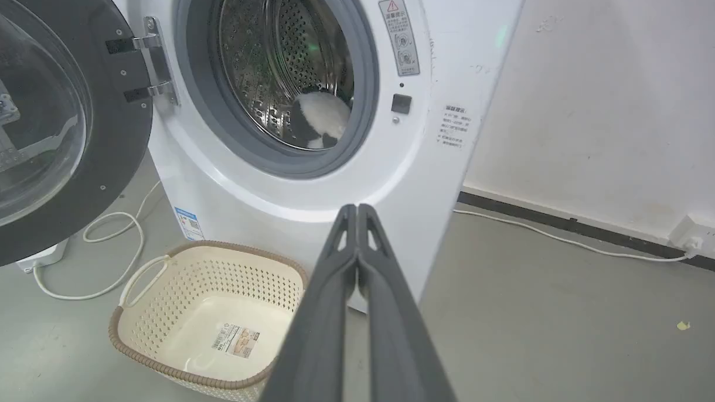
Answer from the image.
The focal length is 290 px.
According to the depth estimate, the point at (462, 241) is 860 millimeters from the camera.
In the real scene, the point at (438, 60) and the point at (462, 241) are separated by 663 millimeters, point to point.
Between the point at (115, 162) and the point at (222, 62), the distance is 248 millimeters.
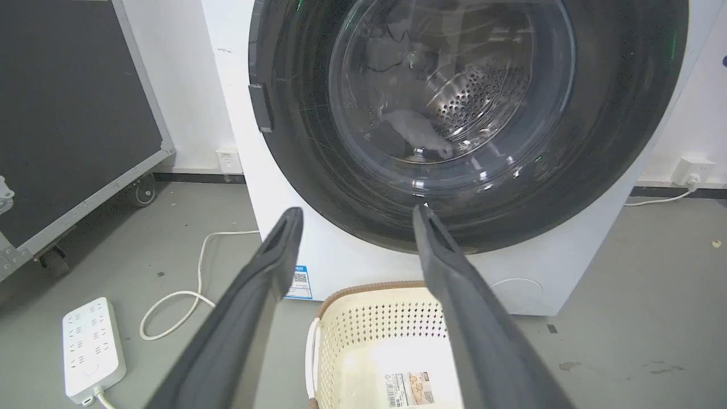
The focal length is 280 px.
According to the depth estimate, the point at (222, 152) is 1060 millimeters from the camera.
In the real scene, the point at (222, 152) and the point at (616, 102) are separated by 1123 millimeters, point to point.
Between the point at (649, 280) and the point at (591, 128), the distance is 643 millimeters.
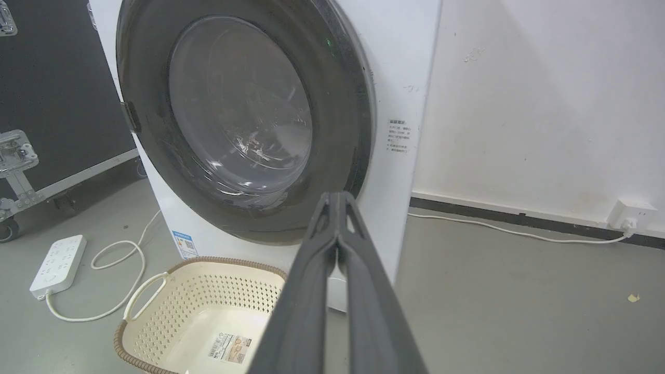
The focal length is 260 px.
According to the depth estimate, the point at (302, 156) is 469 millimeters from the camera.
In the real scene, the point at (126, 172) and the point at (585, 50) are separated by 1883 millimeters, point to point.
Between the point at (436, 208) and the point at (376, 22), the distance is 804 millimeters.
